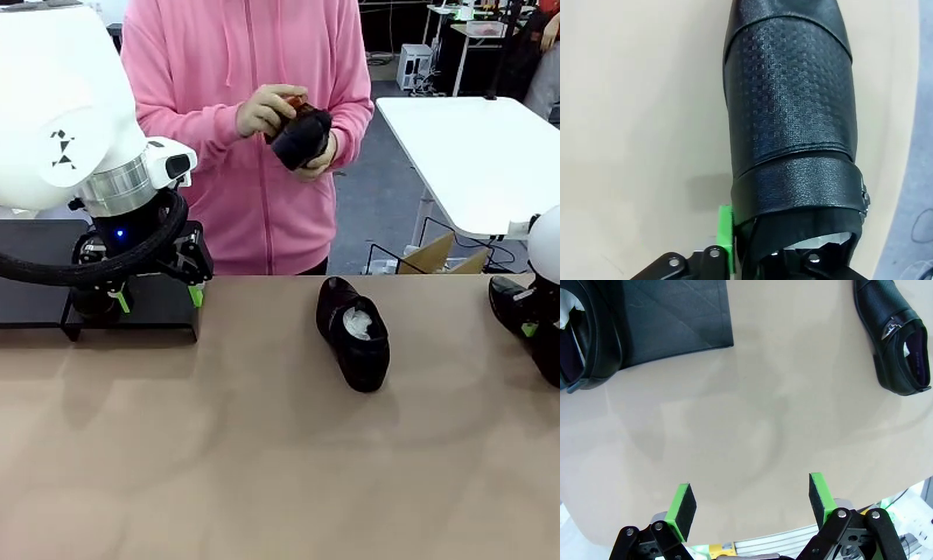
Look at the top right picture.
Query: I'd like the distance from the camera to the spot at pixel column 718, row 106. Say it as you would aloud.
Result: nineteen centimetres
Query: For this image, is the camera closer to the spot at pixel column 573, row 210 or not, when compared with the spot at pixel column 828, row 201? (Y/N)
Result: N
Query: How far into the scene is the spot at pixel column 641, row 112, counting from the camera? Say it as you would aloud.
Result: eighteen centimetres
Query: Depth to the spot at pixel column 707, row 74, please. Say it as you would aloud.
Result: eighteen centimetres
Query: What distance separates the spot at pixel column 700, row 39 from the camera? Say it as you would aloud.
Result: seventeen centimetres
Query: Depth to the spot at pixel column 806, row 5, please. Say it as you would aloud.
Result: fourteen centimetres
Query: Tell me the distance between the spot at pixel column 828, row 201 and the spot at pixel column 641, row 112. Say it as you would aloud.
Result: fourteen centimetres
